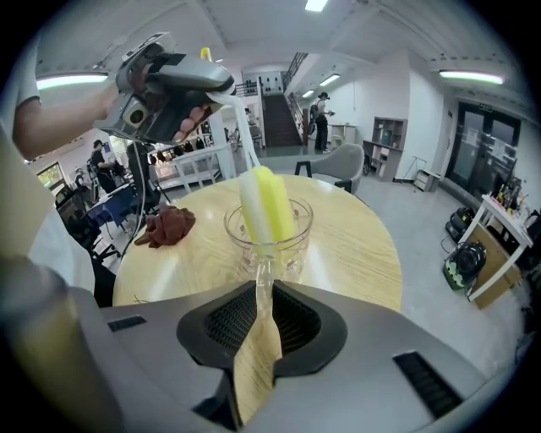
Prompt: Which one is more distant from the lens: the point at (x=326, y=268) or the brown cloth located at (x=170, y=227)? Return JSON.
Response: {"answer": "brown cloth located at (x=170, y=227)"}

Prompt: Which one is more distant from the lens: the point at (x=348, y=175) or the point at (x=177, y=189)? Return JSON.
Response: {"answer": "point at (x=177, y=189)"}

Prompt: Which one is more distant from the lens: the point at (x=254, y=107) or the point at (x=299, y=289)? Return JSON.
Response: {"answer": "point at (x=254, y=107)"}

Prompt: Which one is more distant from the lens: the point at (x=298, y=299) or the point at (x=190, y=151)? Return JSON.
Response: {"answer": "point at (x=190, y=151)"}

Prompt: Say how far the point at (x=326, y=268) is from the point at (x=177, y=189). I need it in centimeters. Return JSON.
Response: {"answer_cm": 342.5}

